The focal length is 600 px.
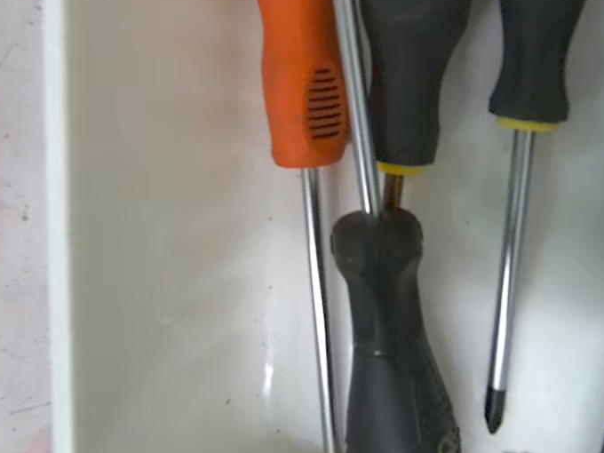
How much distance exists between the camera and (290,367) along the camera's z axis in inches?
7.17

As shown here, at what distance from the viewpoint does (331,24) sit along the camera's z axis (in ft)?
0.452

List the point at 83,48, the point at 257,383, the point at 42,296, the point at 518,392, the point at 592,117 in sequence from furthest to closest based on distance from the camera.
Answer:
the point at 42,296 → the point at 257,383 → the point at 518,392 → the point at 592,117 → the point at 83,48

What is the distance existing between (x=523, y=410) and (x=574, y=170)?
6.0 cm

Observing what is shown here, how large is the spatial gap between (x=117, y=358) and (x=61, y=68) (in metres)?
0.059

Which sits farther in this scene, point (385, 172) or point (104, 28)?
point (385, 172)

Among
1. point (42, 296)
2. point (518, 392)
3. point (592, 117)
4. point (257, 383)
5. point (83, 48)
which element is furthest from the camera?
point (42, 296)

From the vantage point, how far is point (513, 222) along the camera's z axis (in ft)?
0.476

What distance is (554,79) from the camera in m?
0.125

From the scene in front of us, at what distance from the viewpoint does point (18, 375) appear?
0.228 metres

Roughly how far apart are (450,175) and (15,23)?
152 millimetres

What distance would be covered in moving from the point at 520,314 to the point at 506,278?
1.0 cm

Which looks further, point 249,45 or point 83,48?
point 249,45

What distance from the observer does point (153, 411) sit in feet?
0.482

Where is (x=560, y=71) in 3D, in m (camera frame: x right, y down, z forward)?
(0.057, -0.032, 0.125)

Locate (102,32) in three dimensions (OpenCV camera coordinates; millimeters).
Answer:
(-39, -36, 117)

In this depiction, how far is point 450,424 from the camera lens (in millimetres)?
147

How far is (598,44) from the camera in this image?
5.26 inches

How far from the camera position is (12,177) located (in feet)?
0.698

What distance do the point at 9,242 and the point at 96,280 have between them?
0.110 meters

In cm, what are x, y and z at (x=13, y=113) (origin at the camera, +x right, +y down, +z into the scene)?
(-9.8, -3.7, 20.8)

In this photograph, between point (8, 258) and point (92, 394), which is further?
point (8, 258)
